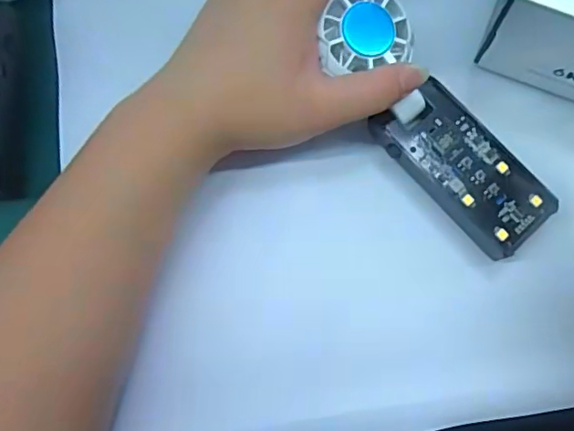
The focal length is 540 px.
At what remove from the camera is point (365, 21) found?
0.27 m

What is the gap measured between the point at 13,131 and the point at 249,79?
14.2 cm

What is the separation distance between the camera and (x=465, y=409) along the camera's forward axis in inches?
12.11

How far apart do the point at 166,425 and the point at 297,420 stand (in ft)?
0.23

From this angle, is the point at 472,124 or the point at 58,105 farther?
the point at 58,105

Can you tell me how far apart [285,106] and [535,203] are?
0.14m

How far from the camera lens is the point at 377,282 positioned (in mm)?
323

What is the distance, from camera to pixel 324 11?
272 millimetres

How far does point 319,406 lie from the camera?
315 mm

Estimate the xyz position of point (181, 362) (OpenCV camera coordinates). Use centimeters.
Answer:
(-5.6, 8.0, 30.4)

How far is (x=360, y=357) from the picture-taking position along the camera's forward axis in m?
0.32

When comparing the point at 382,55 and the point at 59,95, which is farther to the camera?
the point at 59,95

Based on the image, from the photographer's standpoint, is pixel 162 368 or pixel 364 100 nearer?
pixel 364 100

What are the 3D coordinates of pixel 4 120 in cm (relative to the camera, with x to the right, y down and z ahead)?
(-15.5, -5.3, 31.8)

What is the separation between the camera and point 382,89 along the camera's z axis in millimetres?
272

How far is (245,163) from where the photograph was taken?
1.003ft

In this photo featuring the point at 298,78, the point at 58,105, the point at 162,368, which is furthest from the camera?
the point at 58,105

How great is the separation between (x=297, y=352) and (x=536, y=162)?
0.18 m

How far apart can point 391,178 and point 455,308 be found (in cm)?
8.7

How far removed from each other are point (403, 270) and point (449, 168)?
0.233 feet

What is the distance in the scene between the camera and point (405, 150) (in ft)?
0.95

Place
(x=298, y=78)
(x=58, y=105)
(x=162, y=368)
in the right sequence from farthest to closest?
(x=58, y=105), (x=162, y=368), (x=298, y=78)

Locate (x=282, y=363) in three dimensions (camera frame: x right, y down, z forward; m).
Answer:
(-0.002, 0.085, 0.317)
